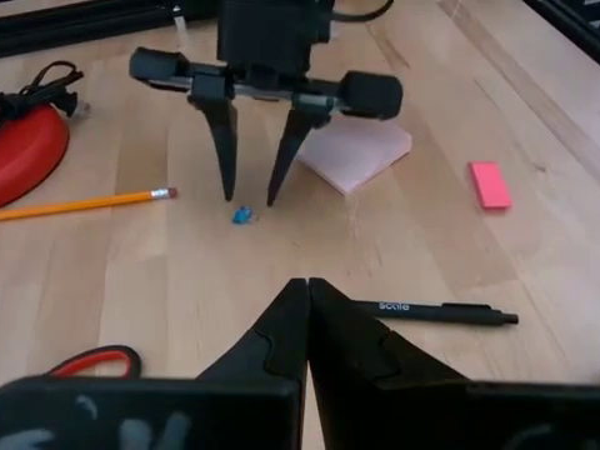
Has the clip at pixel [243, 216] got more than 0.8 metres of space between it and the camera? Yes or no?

no

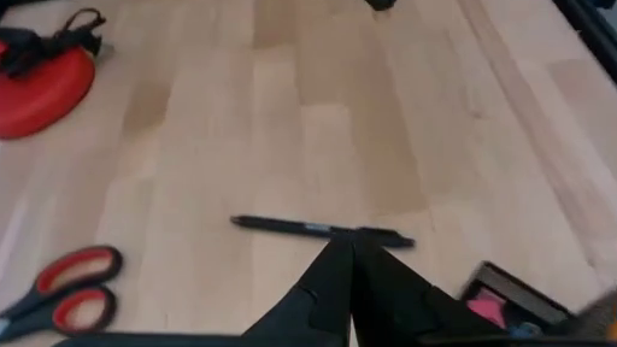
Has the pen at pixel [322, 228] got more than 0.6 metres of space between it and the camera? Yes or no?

no

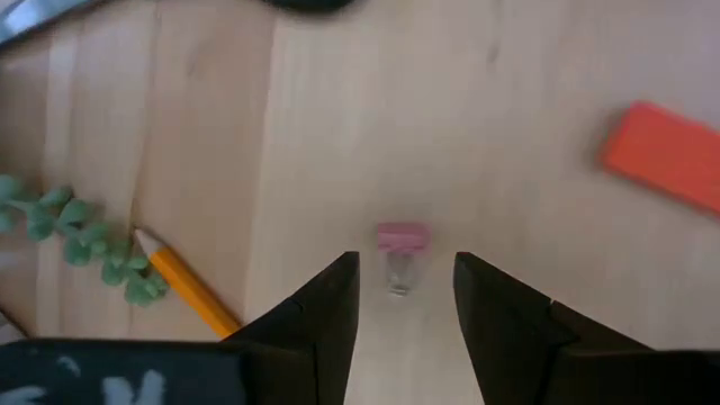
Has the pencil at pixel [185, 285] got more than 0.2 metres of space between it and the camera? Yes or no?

no

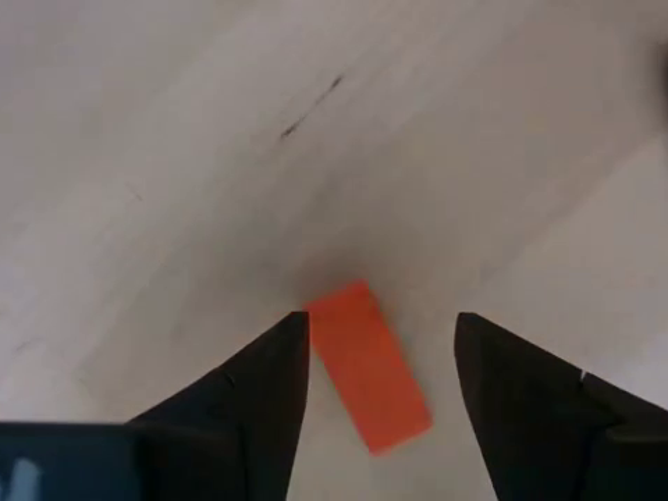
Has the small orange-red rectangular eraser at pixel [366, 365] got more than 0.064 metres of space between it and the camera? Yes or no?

yes

